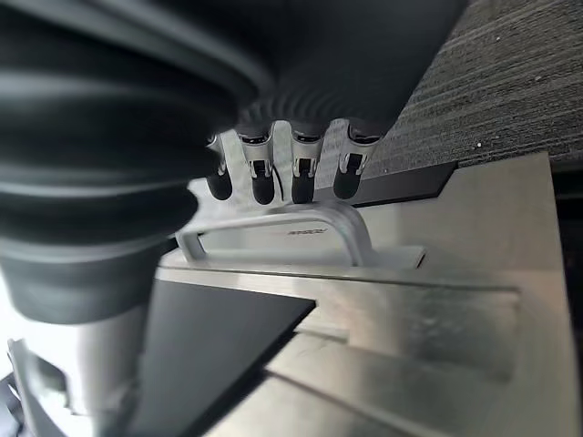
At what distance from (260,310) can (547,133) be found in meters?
0.599

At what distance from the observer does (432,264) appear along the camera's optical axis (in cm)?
14.6

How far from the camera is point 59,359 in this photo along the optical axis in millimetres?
62

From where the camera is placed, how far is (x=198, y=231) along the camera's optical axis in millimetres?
261

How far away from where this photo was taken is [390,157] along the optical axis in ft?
2.090

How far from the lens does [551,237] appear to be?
0.127m

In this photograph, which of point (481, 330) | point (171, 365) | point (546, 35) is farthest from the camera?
point (546, 35)

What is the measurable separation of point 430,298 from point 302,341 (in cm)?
5.0

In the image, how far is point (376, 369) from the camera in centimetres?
8.6

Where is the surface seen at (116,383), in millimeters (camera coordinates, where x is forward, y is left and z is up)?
(68, 39, -36)

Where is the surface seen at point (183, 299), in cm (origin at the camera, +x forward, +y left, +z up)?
(18.0, 6.0, -4.2)

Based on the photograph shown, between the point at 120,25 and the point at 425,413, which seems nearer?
the point at 120,25

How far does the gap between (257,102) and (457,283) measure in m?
0.106

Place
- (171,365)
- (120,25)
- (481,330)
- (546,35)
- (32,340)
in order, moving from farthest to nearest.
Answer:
(546,35) > (171,365) > (481,330) > (32,340) > (120,25)

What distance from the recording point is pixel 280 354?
10.0cm

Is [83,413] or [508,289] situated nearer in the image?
[83,413]

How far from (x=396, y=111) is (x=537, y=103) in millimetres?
570

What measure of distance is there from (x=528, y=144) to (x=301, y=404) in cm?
61.5

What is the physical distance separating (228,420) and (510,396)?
72mm

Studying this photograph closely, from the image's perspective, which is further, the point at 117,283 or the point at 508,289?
the point at 508,289

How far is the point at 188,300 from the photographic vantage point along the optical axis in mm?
174

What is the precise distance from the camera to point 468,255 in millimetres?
145

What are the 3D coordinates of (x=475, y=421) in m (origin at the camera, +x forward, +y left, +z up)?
(0.066, -0.046, -0.044)
